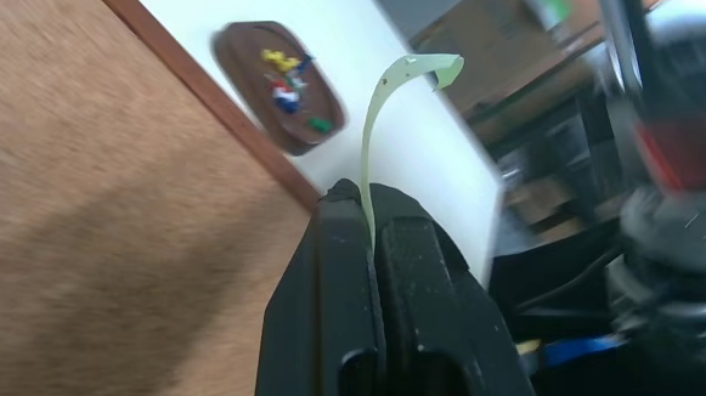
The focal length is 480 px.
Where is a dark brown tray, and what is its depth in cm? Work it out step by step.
Position in the image: (252, 58)
Endpoints: (239, 23), (322, 141)
Span in pixels = sqrt((322 - 239)^2 + (141 - 23)^2) = 144 px
True span: about 9.0 cm
Distance from the camera = focal length * true span / span in pixels = 480 * 9.0 / 144 = 30.0 cm
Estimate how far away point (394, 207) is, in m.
0.08
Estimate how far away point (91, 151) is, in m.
0.16
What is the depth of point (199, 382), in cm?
14.4
